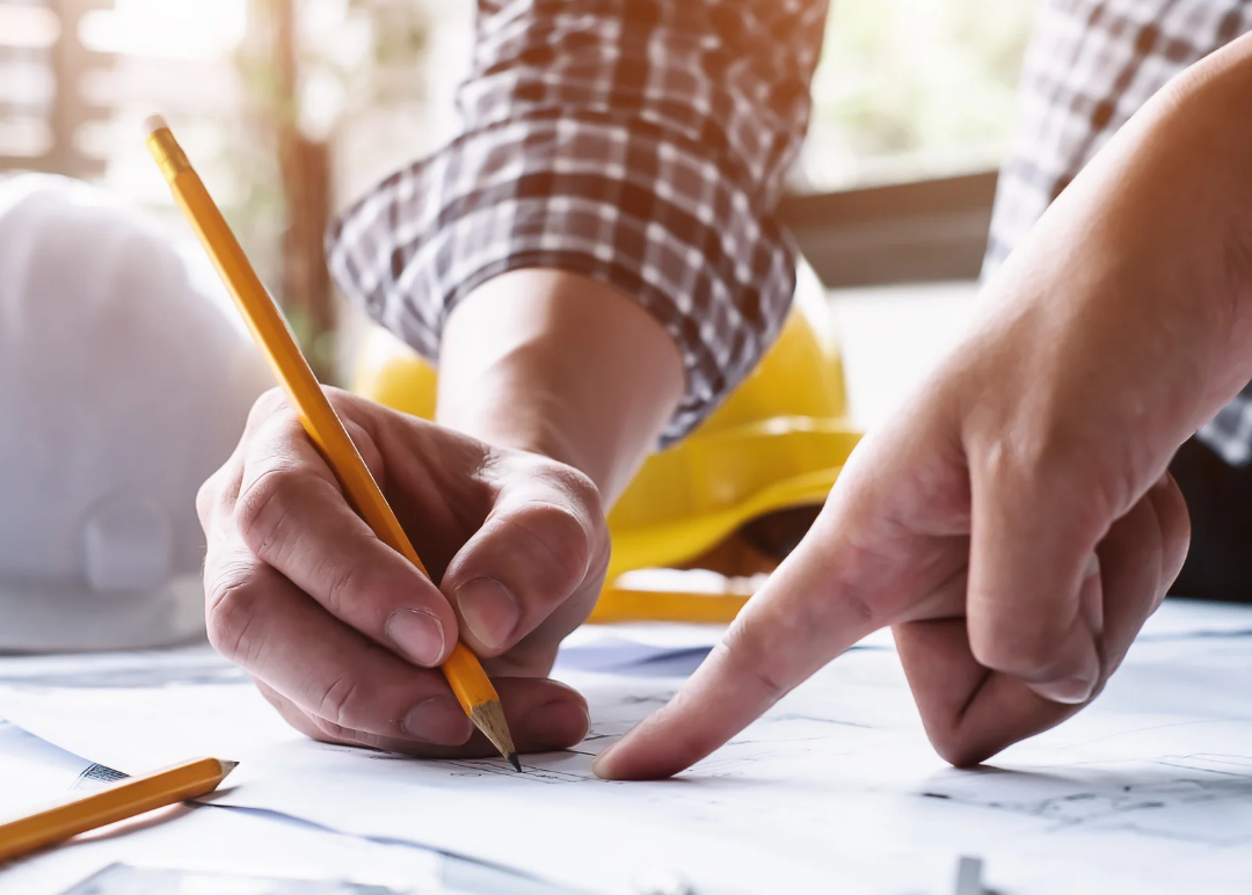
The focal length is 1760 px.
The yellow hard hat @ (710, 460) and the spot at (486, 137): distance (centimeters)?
24.9 cm

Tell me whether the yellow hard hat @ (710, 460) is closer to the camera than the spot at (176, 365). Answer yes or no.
No

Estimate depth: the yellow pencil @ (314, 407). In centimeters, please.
40.3 cm

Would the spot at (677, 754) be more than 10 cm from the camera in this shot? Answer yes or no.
Yes

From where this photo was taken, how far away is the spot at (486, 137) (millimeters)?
570 mm

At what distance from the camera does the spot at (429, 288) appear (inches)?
22.1 in

